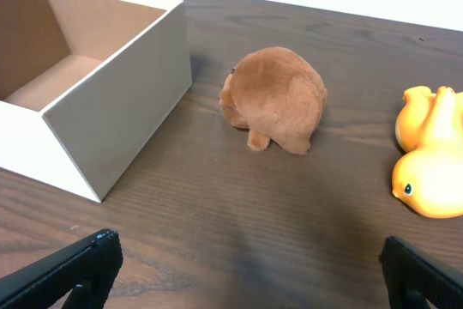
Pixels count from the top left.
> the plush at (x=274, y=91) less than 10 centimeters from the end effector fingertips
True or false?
false
